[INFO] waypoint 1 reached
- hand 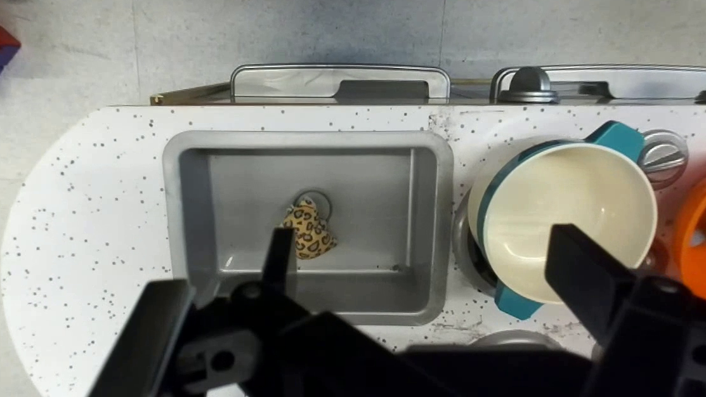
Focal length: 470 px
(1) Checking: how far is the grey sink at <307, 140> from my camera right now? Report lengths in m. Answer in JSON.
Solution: {"result_m": 0.418}
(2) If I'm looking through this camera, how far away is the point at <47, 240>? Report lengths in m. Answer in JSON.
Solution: {"result_m": 0.436}
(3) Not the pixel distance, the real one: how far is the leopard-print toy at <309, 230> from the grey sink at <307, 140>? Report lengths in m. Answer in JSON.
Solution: {"result_m": 0.104}
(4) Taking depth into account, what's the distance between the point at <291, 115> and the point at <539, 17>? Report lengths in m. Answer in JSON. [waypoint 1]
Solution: {"result_m": 0.765}
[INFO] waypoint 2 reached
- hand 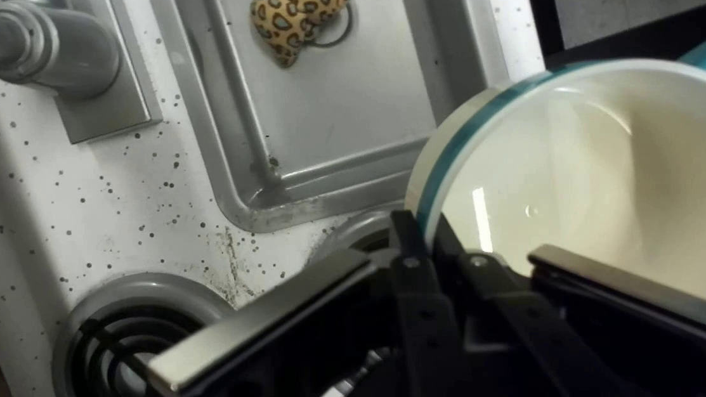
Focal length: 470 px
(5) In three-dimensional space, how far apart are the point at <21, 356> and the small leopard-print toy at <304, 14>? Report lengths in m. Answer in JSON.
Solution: {"result_m": 0.301}
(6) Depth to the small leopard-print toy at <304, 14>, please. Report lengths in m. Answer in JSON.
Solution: {"result_m": 0.317}
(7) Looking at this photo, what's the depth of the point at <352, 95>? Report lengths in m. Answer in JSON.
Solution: {"result_m": 0.362}
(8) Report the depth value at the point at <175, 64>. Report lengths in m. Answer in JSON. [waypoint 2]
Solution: {"result_m": 0.282}
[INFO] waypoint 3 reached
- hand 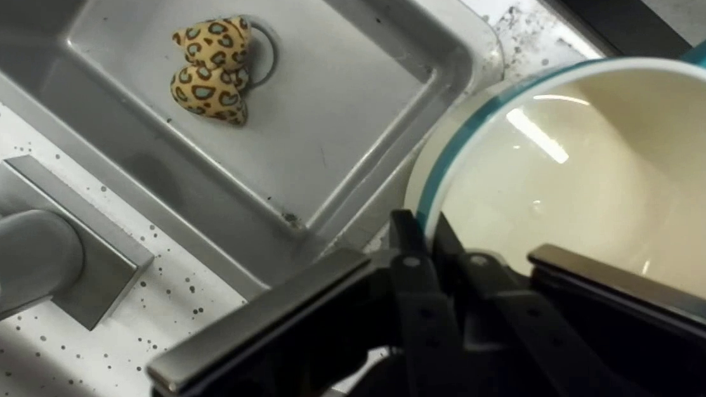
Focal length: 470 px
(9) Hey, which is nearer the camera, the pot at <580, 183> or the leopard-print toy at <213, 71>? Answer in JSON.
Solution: {"result": "pot"}
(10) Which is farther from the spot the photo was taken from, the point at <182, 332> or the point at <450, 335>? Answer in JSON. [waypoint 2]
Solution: {"result": "point at <182, 332>"}
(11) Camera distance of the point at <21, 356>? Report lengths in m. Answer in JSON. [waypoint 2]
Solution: {"result_m": 0.312}
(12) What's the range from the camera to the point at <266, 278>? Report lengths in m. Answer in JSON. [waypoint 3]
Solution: {"result_m": 0.273}
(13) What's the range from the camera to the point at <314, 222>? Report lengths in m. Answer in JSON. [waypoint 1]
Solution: {"result_m": 0.479}
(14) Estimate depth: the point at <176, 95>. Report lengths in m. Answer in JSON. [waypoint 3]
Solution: {"result_m": 0.291}
